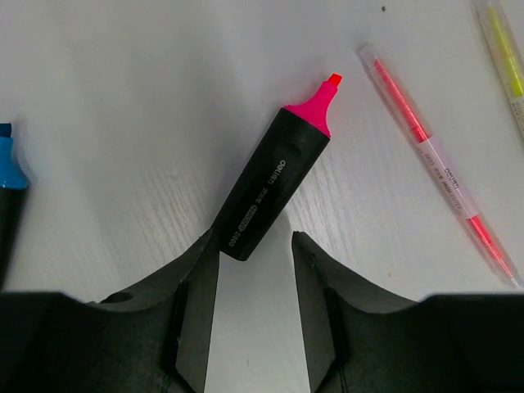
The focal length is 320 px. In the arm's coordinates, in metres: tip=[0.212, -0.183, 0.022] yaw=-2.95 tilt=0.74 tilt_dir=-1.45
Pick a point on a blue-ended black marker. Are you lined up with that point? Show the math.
Blue-ended black marker: pixel (13, 183)
Going straight down, the gripper lands at: (258, 239)
Error right in the picture ≈ -0.111 m
Error up in the picture ≈ 0.026 m
Picture right, in the arm's axes = (cos(yaw), sin(yaw)) = (cos(-2.95), sin(-2.95)) = (-0.982, -0.190)
Picture up, in the arm's axes = (-sin(yaw), cos(yaw)) = (0.190, -0.982)
Move = error right * picture right + error up * picture up = -0.111 * (-0.982, -0.190) + 0.026 * (0.190, -0.982) = (0.114, -0.004) m
New position = tip + move = (0.212, -0.183) + (0.114, -0.004) = (0.326, -0.187) m
Distance to move = sqrt(0.114^2 + (-0.004)^2) = 0.114 m
Lined up (within 0.02 m)? 0.114 >= 0.02, so no
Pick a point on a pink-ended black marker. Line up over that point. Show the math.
Pink-ended black marker: pixel (297, 135)
Going straight down, the gripper lands at: (258, 239)
Error right in the picture ≈ 0.017 m
Error up in the picture ≈ 0.049 m
Picture right, in the arm's axes = (cos(yaw), sin(yaw)) = (cos(-2.95), sin(-2.95)) = (-0.982, -0.190)
Picture up, in the arm's axes = (-sin(yaw), cos(yaw)) = (0.190, -0.982)
Move = error right * picture right + error up * picture up = 0.017 * (-0.982, -0.190) + 0.049 * (0.190, -0.982) = (-0.007, -0.051) m
New position = tip + move = (0.212, -0.183) + (-0.007, -0.051) = (0.205, -0.234) m
Distance to move = sqrt((-0.007)^2 + (-0.051)^2) = 0.051 m
Lined up before moving (within 0.02 m)? 0.051 >= 0.02, so no
